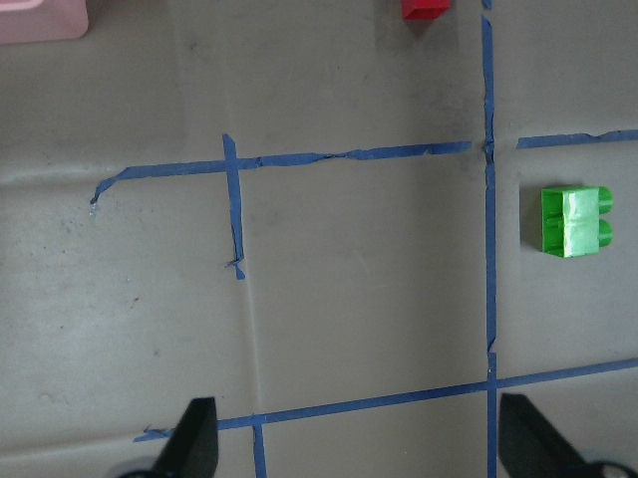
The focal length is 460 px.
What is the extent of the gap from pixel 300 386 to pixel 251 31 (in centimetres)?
32.2

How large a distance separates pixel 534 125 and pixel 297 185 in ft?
0.758

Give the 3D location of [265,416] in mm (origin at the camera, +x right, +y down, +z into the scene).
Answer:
(-53, 170, 442)

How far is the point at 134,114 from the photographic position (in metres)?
0.384

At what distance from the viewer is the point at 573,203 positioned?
0.419 metres

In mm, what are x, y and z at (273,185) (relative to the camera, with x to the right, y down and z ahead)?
(-42, -47, 410)

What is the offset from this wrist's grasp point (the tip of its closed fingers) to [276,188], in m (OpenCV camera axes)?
(-0.051, -0.102, 0.251)

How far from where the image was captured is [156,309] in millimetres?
412

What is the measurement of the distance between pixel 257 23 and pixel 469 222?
0.260 meters

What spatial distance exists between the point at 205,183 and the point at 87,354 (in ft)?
0.604

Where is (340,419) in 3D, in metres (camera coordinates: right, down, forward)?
(0.019, 0.177, 0.454)

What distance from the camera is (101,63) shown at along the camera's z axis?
37.5 cm

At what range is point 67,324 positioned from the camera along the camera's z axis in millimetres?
403

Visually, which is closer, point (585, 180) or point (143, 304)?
point (143, 304)

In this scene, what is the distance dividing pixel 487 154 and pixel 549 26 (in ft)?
0.422

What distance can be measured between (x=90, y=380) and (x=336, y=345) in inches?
8.82

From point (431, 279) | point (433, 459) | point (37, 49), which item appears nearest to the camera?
point (37, 49)

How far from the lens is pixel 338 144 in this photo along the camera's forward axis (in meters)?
0.413

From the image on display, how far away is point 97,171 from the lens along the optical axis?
387 millimetres

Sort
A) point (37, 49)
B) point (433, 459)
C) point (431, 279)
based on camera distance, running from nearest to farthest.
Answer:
point (37, 49), point (431, 279), point (433, 459)

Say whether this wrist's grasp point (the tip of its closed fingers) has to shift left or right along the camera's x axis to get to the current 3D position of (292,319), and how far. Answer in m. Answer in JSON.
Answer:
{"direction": "left", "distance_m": 0.038}

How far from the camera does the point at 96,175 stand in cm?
38.7

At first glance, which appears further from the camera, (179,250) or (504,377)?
(504,377)

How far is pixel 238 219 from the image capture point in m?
0.410

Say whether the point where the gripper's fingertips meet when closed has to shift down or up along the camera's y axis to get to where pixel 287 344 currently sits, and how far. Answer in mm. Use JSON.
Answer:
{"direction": "down", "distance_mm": 41}

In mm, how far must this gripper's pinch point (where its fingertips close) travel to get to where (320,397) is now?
303

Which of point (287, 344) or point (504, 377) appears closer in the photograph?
point (287, 344)
